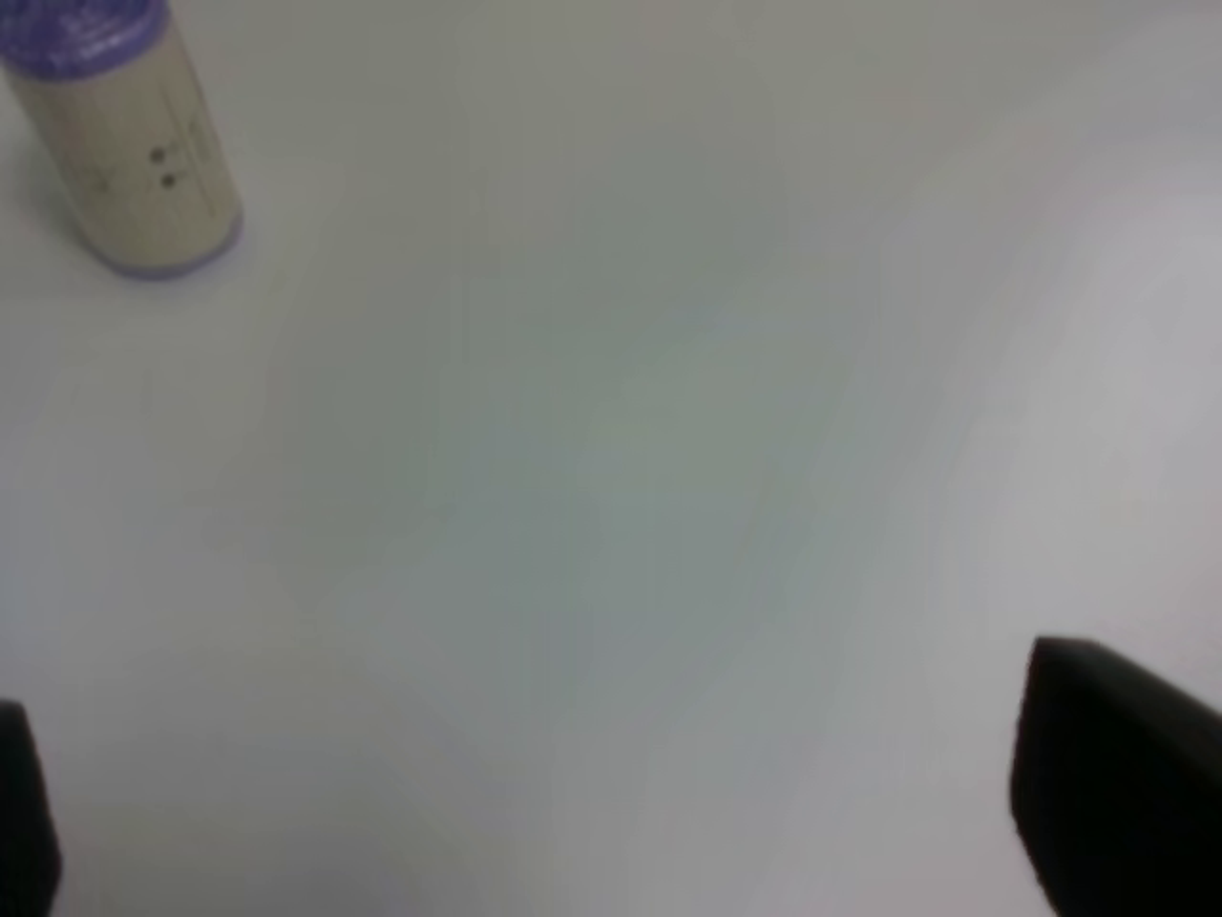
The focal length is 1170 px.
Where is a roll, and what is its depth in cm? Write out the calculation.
Pixel: (125, 134)
Edges: (48, 153), (202, 95)
Span in the image = √((202 - 48)² + (153 - 95)²) = 165 px
Physical span ≈ 6.4 cm
Distance from the camera = focal length × physical span / span in the image = 1170 × 6.4 / 165 = 45.4 cm
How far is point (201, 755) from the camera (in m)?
0.405
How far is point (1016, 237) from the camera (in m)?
0.566
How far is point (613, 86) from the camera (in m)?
0.628
